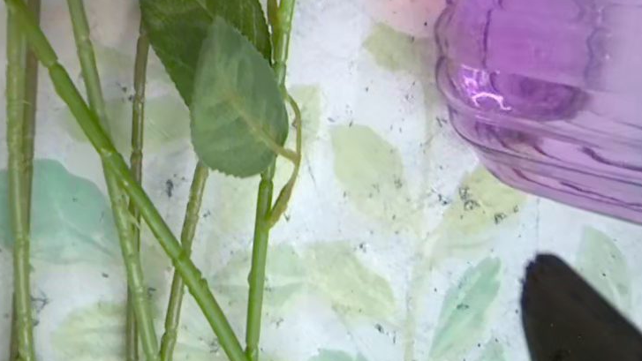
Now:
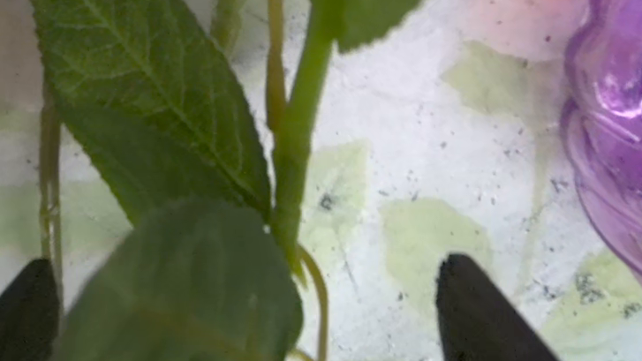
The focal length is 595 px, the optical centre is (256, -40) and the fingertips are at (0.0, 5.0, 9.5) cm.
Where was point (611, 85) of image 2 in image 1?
[465, 46]
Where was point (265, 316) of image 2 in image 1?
[270, 116]
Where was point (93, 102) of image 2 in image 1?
[171, 27]
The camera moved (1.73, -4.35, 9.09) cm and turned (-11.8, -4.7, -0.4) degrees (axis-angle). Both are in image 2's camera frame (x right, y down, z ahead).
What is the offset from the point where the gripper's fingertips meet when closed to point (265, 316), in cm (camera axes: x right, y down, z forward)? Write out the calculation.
In image 1: (270, 116)
Lens distortion: small
Corrected for the turn = (270, 116) rotated by (11.8, 4.7, 0.4) degrees = (317, -9)
Disparity in y = -9 - 316 = -325 px
Pixels from centre = -9 - (-40) = 31 px
Depth = (focal length * move down - pixels from centre * move ahead) / disparity = (595 * (-4.35) - 31 * 9.09) / (-325) = (-2588.25 - 281.79) / (-325) = -2870.04 / (-325) = 8.8 cm
Right of the camera: about 0.1 cm
Down from the camera: about 5.0 cm
From the fingertips = (right, down, depth) - fingertips = (0.1, 5.0, 8.8) - (0.0, 5.0, 9.5) = (0.1, 0.0, -0.7) cm
If I closed now, would that point be between the fingertips? yes
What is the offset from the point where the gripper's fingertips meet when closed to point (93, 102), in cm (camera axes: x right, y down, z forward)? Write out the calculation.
In image 1: (171, 27)
Lens distortion: small
Corrected for the turn = (171, 27) rotated by (11.8, 4.7, 0.4) degrees = (221, -97)
Disparity in y = -97 - 102 = -199 px
Pixels from centre = -97 - (-40) = -57 px
Depth = (focal length * move down - pixels from centre * move ahead) / disparity = (595 * (-4.35) - (-57) * 9.09) / (-199) = (-2588.25 - (-518.13)) / (-199) = -2070.12 / (-199) = 10.4 cm
Right of the camera: about -2.8 cm
Down from the camera: about 2.3 cm
From the fingertips = (right, down, depth) - fingertips = (-2.8, 2.3, 10.4) - (0.0, 5.0, 9.5) = (-2.8, -2.7, 0.9) cm
If I closed now, would that point be between the fingertips? no
